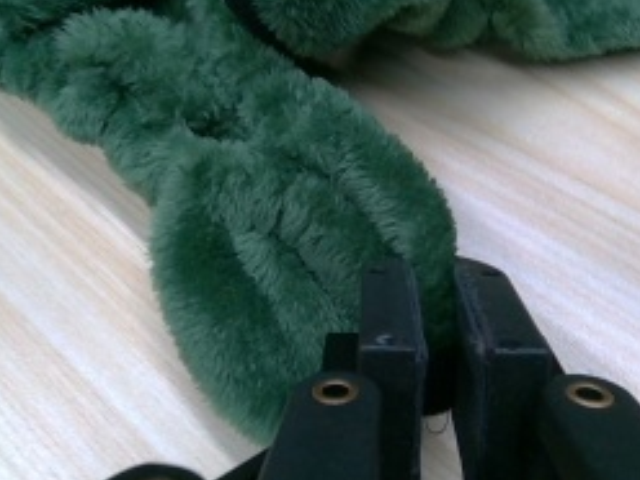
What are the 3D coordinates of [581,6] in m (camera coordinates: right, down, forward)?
(0.079, -0.071, 0.165)

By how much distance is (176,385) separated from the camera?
5.38 inches

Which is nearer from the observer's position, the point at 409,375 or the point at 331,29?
the point at 409,375

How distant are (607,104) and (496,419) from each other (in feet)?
0.41

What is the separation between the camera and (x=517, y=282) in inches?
5.40

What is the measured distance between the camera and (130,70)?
152 mm

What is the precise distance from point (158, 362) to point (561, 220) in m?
0.11

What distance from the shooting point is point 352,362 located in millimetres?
81

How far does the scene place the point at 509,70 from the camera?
0.17 m

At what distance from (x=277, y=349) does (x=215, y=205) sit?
38 mm

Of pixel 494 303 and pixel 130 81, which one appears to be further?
pixel 130 81

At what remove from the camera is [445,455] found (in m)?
0.11

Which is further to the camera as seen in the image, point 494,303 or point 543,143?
point 543,143

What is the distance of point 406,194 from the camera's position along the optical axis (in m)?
0.11

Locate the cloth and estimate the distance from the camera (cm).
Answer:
(267, 233), 12.0 cm

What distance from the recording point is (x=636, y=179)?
0.15 meters

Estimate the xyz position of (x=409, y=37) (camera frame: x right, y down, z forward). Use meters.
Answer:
(0.029, -0.065, 0.179)

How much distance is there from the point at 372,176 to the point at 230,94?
0.169 ft
